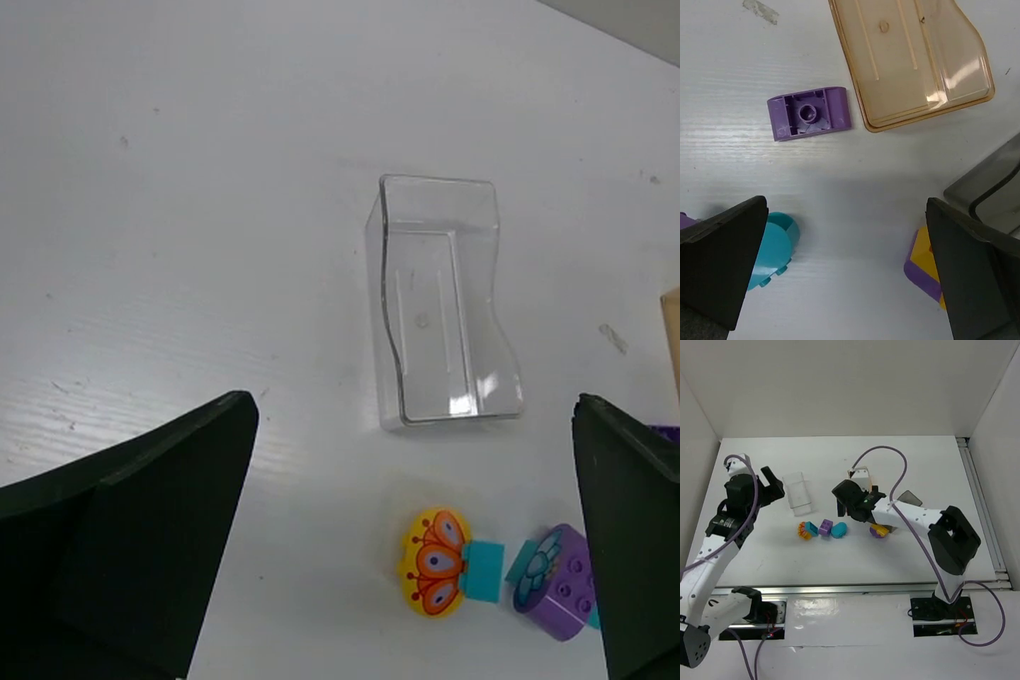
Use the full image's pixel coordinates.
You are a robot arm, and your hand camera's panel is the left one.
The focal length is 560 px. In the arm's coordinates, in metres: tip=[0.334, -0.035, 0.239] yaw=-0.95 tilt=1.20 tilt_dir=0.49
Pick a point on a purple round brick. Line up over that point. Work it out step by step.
Purple round brick: pixel (559, 584)
Where the gripper would land: (301, 469)
Gap right in the picture ≈ 0.147 m
Gap up in the picture ≈ -0.066 m
Picture right, in the arm's axes = (cos(yaw), sin(yaw)) = (cos(-0.95), sin(-0.95)) = (0.582, -0.813)
Picture up, in the arm's axes = (-sin(yaw), cos(yaw)) = (0.813, 0.582)
Move = gap right × picture right + gap up × picture up = 0.147 × (0.582, -0.813) + (-0.066) × (0.813, 0.582) = (0.032, -0.158) m
Target = tip + move = (0.334, -0.035) + (0.032, -0.158) = (0.366, -0.193) m
Distance to move = √(0.032² + (-0.158)²) = 0.161 m
Lined up already (within 0.02 m)? 0.161 ≥ 0.02, so no
